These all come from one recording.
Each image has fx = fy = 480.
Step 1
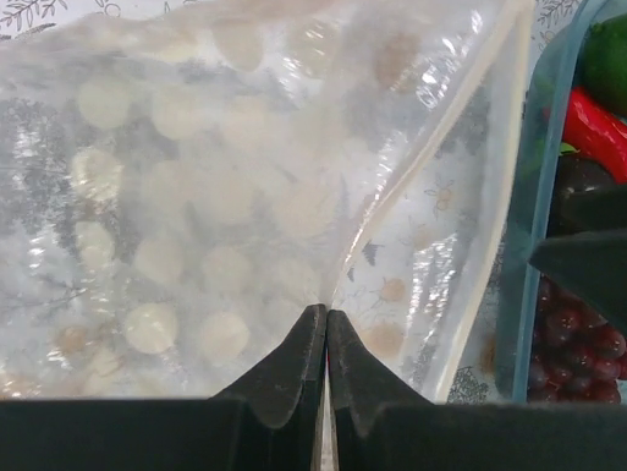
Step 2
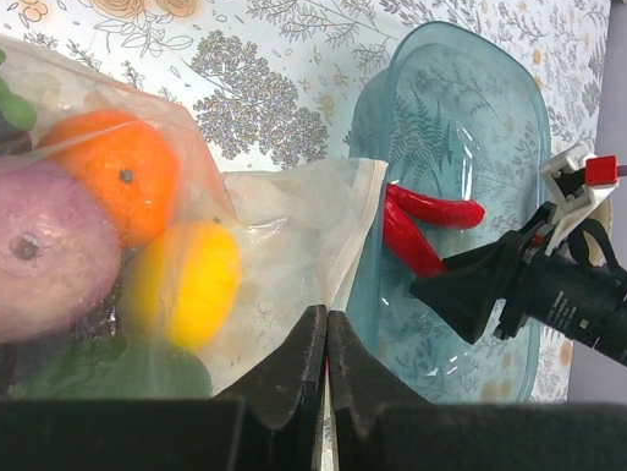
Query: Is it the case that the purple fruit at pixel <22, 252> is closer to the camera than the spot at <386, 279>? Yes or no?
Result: yes
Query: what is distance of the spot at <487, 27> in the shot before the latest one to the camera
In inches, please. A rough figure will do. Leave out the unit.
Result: 13
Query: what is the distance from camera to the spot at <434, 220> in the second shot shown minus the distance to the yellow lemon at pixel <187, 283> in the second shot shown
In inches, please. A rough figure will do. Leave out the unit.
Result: 7
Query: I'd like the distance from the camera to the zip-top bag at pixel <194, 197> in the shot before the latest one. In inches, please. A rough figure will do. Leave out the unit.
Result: 12
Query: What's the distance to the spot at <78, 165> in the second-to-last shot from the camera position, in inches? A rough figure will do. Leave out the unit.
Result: 12
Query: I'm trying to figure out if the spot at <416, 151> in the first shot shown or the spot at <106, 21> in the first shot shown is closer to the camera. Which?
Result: spot at <106, 21> in the first shot shown
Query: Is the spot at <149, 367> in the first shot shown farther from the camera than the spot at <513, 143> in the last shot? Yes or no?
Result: no
